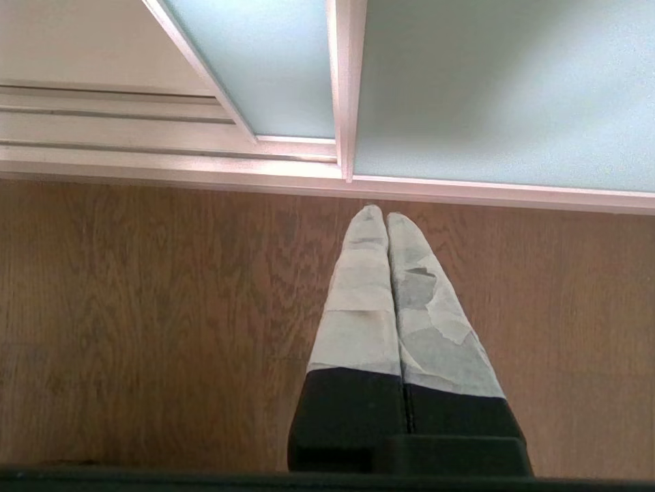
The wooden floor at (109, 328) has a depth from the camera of 59 centimetres.
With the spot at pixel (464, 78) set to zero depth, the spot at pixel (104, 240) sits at 32 centimetres.
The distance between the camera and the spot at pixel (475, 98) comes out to 31 centimetres.
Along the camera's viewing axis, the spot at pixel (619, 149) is 39 centimetres out.
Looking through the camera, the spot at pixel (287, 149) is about 53 centimetres away.
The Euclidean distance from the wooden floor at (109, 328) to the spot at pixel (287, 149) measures 34 centimetres.
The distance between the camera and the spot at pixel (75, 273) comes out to 60 centimetres.
